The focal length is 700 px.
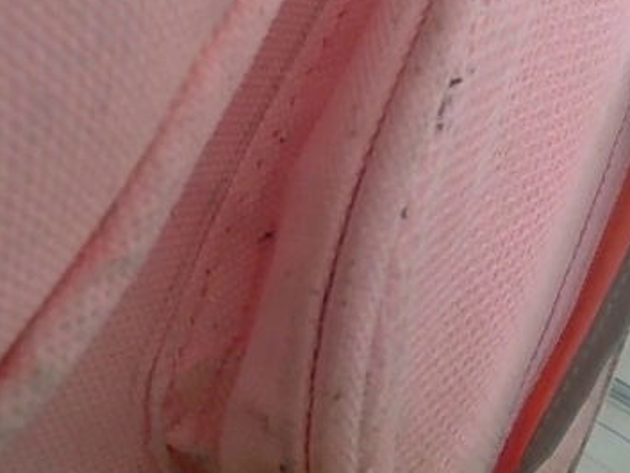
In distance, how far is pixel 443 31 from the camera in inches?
2.79

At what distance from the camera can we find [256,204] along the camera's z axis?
0.08m

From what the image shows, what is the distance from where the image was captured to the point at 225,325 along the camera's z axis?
0.08m

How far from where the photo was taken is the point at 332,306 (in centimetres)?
7.0

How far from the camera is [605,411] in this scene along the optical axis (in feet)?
2.03

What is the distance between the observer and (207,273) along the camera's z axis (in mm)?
82

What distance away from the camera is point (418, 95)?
0.07 meters

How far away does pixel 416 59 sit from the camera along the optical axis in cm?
7.1

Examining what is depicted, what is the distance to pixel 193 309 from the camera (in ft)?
0.27
